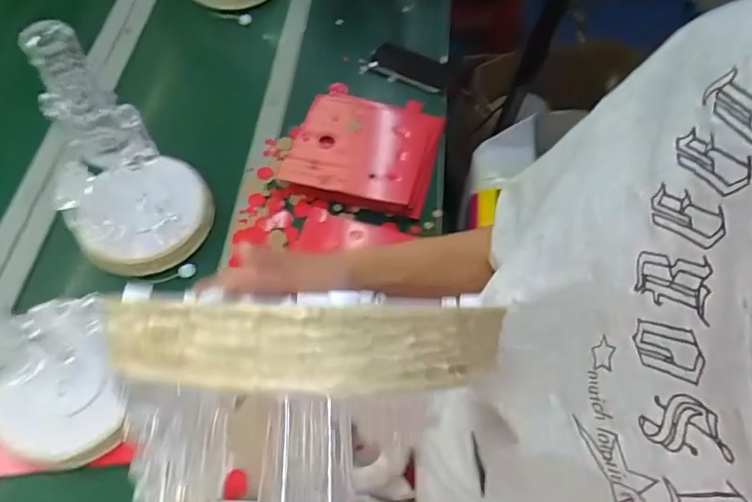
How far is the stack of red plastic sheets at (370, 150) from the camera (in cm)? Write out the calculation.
Opposite edges: (294, 135), (433, 168)
Physical size ≈ 24.6 cm
Apparent size = sqrt((433 - 294)^2 + (168 - 135)^2) = 143 px
Focal length ≈ 490 px
Depth = focal length * physical size / apparent size = 490 * 24.6 / 143 = 84.3 cm
